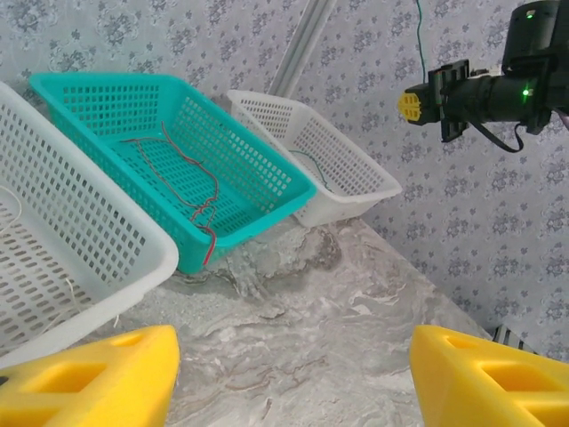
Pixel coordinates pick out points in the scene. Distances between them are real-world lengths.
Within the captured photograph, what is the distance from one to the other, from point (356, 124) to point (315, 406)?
0.61 metres

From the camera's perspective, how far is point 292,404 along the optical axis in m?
0.38

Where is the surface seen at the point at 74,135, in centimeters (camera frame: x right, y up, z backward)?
(-25.9, 9.5, -41.7)

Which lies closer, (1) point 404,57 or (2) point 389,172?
(1) point 404,57

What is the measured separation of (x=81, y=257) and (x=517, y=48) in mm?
545

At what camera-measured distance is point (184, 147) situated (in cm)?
64.5

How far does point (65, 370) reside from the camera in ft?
0.23

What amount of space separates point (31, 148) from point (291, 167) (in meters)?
0.34

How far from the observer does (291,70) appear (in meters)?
0.86

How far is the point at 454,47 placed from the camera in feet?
2.15

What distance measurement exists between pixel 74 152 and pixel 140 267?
0.471ft

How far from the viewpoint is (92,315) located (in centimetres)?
25.2

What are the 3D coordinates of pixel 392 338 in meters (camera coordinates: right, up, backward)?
(0.159, -0.190, -0.532)

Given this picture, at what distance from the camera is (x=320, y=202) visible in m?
0.57

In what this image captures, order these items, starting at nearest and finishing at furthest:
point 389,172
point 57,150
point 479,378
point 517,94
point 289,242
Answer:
1. point 479,378
2. point 57,150
3. point 517,94
4. point 289,242
5. point 389,172

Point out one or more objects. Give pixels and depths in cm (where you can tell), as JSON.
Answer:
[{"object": "red cables", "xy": [215, 185]}, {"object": "teal basket", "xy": [276, 169], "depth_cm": 57.8}]

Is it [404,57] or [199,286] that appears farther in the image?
[404,57]

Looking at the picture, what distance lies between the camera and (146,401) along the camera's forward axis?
7.6cm
